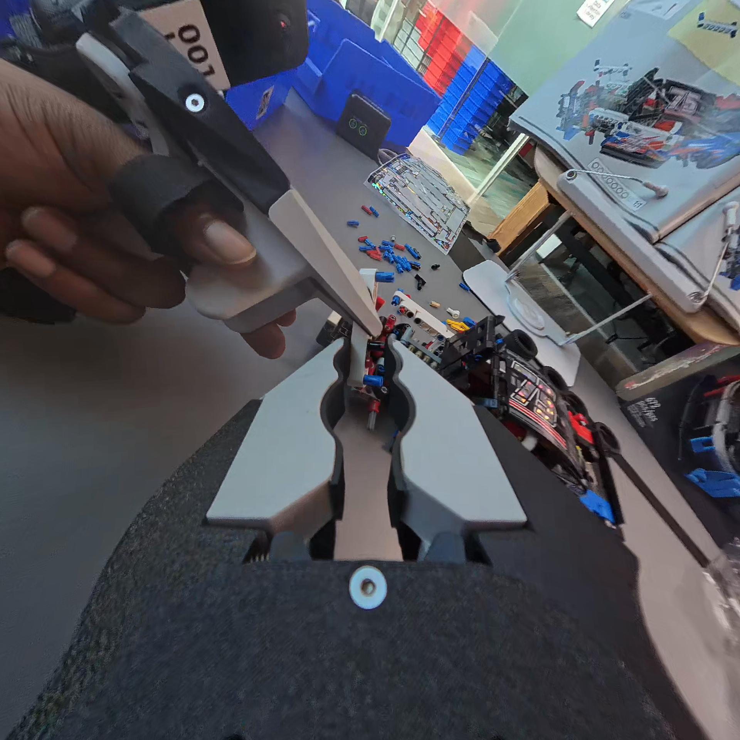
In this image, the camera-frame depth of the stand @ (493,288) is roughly 49.1 cm.
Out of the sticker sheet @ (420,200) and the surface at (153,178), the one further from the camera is the sticker sheet @ (420,200).
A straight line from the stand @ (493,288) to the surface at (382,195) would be 22.3 cm long.
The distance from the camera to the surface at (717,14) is 32.0 cm.
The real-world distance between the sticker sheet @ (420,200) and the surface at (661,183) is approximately 29.2 cm.
